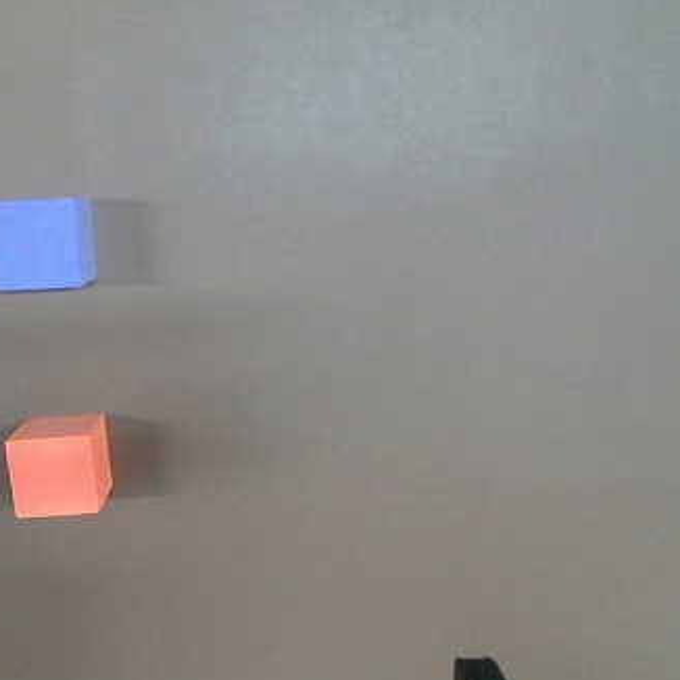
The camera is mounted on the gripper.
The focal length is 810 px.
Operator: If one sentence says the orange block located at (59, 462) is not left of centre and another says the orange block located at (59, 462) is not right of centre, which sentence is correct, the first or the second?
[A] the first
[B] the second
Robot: B
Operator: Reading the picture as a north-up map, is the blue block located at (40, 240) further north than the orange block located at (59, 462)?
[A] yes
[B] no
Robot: A
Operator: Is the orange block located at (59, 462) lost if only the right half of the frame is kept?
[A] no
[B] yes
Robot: B
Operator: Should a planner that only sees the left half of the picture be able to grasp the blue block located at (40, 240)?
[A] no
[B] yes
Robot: B
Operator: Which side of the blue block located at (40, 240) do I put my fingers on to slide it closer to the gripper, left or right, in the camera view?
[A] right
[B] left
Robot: B
